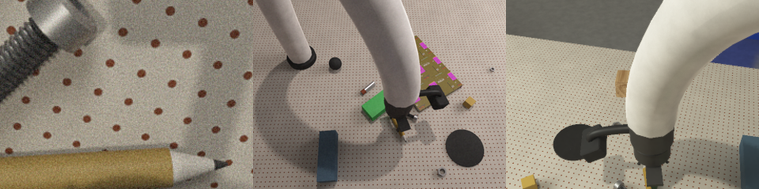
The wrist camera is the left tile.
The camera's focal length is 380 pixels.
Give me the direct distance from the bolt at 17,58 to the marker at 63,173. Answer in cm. 4.1 cm
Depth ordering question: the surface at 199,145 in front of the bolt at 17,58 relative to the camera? No
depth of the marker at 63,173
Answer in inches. 4.7 in
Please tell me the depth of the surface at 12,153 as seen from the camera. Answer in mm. 128 mm
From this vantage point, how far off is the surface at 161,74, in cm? 12.1 cm
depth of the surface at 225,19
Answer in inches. 4.5 in
